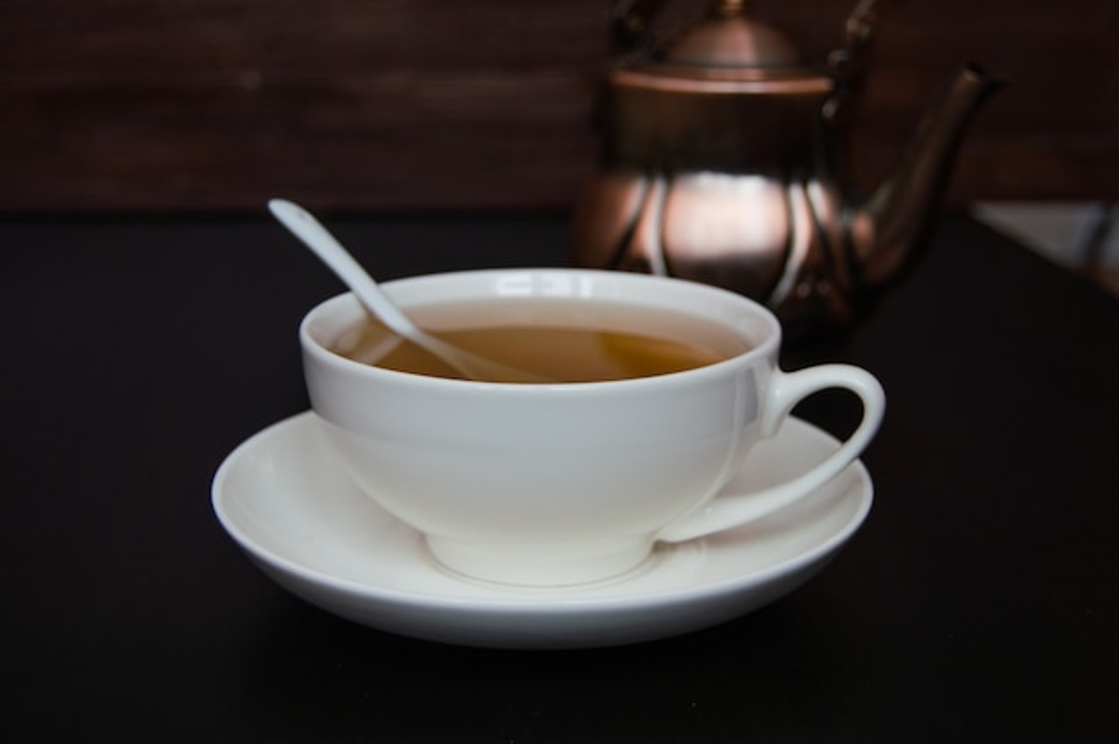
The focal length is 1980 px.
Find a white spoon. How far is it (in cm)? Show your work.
Pixel: (383, 303)
Endpoints: (269, 206), (547, 381)
Apparent span = √((547 − 269)² + (381 − 206)²) = 328 px
Real span ≈ 7.8 cm
Depth = focal length × real span ÷ apparent span = 1980 × 7.8 ÷ 328 = 47.1 cm
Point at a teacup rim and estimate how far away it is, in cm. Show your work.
Pixel: (560, 385)
Endpoints: (299, 335), (782, 331)
Apparent span = √((782 − 299)² + (335 − 331)²) = 483 px
Real span ≈ 10.5 cm
Depth = focal length × real span ÷ apparent span = 1980 × 10.5 ÷ 483 = 43.0 cm
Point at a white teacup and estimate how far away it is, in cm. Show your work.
Pixel: (569, 435)
Endpoints: (328, 435), (875, 430)
Apparent span = √((875 − 328)² + (435 − 430)²) = 547 px
Real span ≈ 11.4 cm
Depth = focal length × real span ÷ apparent span = 1980 × 11.4 ÷ 547 = 41.3 cm
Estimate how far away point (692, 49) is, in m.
0.628
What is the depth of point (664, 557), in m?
0.443
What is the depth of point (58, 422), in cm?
54.2
